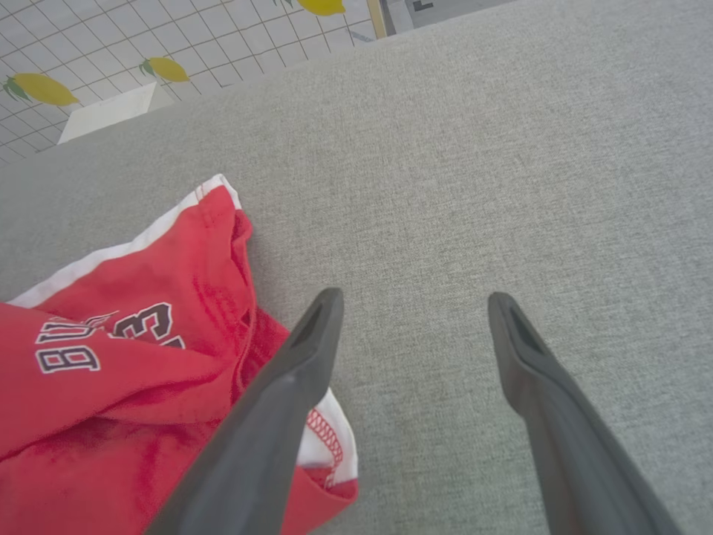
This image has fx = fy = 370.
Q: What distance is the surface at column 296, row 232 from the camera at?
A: 19.1 cm.
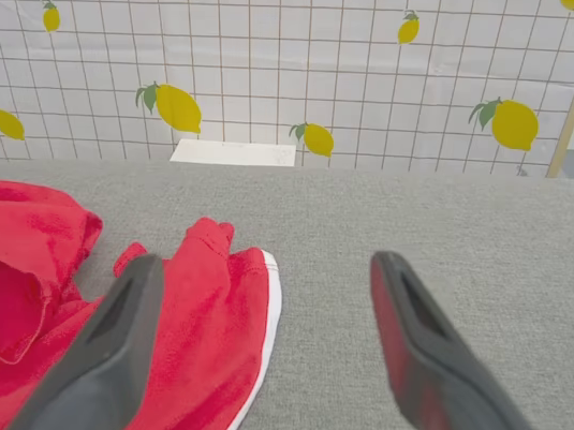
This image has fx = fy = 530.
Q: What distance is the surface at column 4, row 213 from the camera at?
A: 27.2 cm.
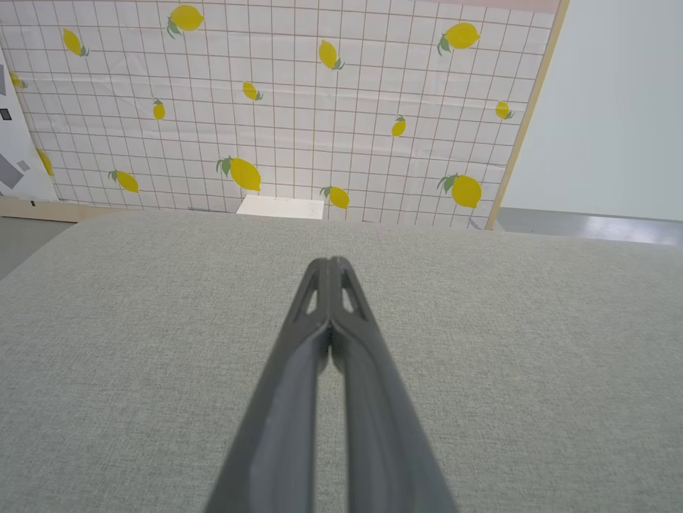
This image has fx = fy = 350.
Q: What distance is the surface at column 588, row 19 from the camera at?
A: 84.6 cm.
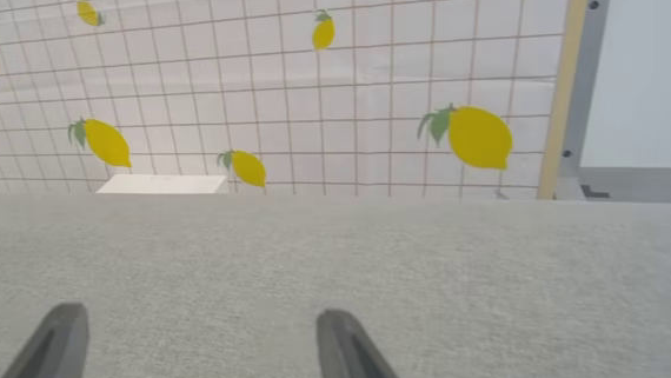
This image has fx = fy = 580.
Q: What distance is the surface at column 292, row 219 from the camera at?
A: 36.4 cm.
